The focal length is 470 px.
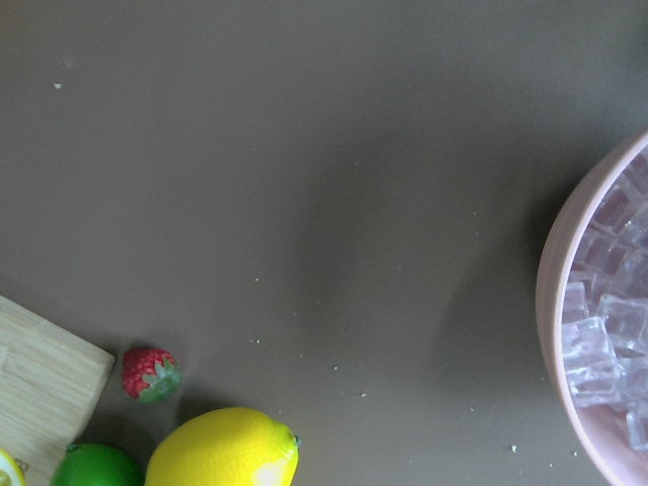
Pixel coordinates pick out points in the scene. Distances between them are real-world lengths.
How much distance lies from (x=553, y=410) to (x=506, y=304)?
0.074m

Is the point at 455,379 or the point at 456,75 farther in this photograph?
the point at 455,379

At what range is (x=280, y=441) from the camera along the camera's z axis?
10.52 inches

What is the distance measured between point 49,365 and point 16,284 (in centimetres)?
5.7

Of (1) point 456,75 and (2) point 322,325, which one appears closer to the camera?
(1) point 456,75

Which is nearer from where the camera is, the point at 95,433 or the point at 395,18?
the point at 395,18

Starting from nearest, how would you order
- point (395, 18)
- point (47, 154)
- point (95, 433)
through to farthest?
point (395, 18) < point (47, 154) < point (95, 433)

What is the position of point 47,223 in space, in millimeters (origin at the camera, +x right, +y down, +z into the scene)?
(-177, -12, 298)

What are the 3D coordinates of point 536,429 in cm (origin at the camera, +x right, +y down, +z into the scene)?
(13.2, 11.8, 29.3)

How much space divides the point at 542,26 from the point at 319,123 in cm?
13.6

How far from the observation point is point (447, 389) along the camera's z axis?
294 millimetres

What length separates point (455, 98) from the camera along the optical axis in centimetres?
27.1

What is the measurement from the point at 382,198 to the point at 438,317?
0.081 m

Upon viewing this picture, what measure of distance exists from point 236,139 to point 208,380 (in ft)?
0.507

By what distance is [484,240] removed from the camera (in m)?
0.281

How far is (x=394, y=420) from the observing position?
0.299 meters

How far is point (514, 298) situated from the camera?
28.4cm

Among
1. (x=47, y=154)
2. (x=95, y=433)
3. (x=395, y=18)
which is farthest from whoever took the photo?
(x=95, y=433)

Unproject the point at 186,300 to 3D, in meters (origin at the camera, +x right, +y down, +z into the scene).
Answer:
(-0.088, 0.037, 0.298)

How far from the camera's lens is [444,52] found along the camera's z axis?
0.269 meters

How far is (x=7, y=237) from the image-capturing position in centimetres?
30.1

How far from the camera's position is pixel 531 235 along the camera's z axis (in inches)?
10.95

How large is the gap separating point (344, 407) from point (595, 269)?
168mm
